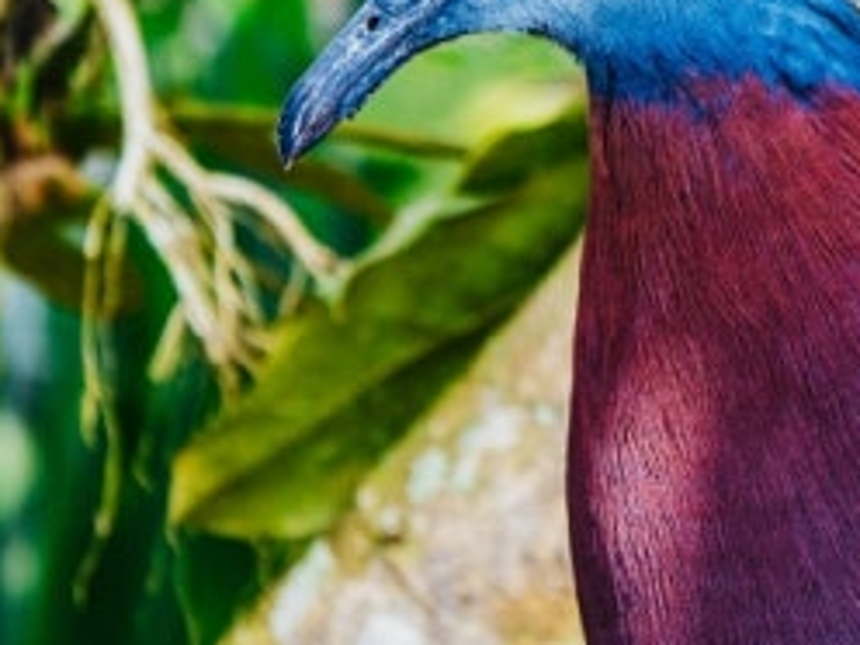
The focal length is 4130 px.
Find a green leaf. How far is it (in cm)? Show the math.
Position in the image: (379, 355)
Edge pixels: (202, 528), (580, 157)
Size in pixels = sqrt((580 - 202)**2 + (528 - 157)**2) = 530 px
Physical size ~ 9.0 cm
Distance from the camera = focal length * physical size / size in pixels = 4130 * 9.0 / 530 = 70.1 cm
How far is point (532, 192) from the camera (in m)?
0.70
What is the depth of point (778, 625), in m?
0.57
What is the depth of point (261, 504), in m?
0.70
